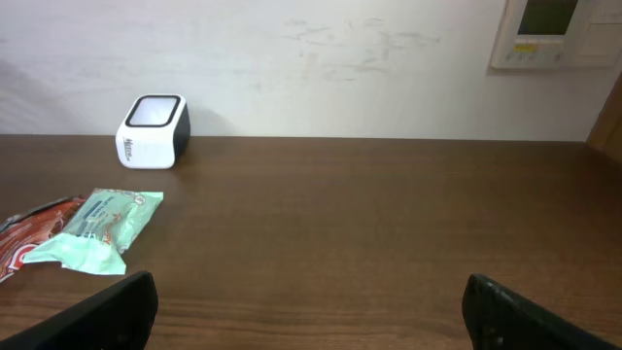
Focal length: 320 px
Please report the distance between the lens and the surface at (x=95, y=185). [metres]
about 0.463 m

Please report the distance between the lens and the surface at (x=294, y=121). [metres]
about 0.621 m

Please report the distance between the lens and the surface at (x=362, y=97). [metres]
about 0.598 m

Please report the distance between the lens and the surface at (x=467, y=225). [metres]
about 0.399 m

Please report the distance between the lens and the surface at (x=78, y=65). [metres]
about 0.566 m

Please report the distance between the lens and the surface at (x=78, y=271). [metres]
about 0.319 m

